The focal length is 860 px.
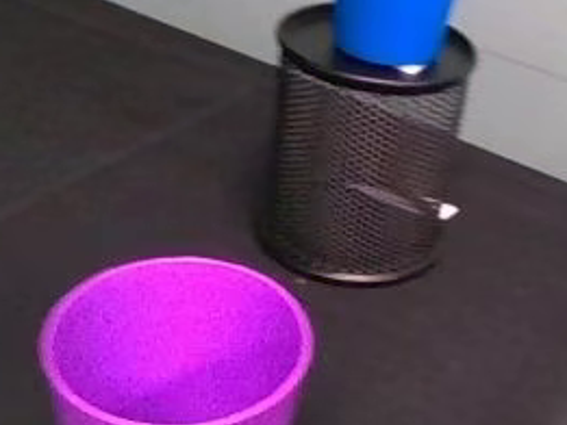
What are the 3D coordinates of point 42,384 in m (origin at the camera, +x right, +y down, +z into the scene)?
(-0.081, 0.059, 0.309)

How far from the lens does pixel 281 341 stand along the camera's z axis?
23.2 cm

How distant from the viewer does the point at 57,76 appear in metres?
0.515

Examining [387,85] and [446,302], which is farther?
[446,302]

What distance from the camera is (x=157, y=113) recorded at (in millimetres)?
488

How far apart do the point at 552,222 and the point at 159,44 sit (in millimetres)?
284

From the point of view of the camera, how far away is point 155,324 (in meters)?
0.243

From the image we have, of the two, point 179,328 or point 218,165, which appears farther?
point 218,165

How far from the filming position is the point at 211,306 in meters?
0.244

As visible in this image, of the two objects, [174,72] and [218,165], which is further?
[174,72]

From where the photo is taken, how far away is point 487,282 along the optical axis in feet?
1.245

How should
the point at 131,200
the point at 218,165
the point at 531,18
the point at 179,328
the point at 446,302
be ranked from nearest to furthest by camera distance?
the point at 179,328
the point at 446,302
the point at 131,200
the point at 218,165
the point at 531,18

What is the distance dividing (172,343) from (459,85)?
0.520 feet

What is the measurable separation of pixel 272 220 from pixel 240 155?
0.275 ft

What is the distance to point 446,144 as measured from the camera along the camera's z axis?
349 mm

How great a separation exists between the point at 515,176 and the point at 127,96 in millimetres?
225

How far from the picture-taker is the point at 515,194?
1.474ft

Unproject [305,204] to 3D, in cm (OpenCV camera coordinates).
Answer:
(1.0, -0.3, 36.1)

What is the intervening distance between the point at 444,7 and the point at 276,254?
0.130 metres

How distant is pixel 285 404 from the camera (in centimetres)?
19.7

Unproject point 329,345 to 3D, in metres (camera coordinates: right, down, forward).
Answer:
(0.019, 0.052, 0.337)

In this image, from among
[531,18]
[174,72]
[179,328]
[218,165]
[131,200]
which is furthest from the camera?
[531,18]

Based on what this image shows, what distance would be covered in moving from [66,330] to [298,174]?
6.27 inches
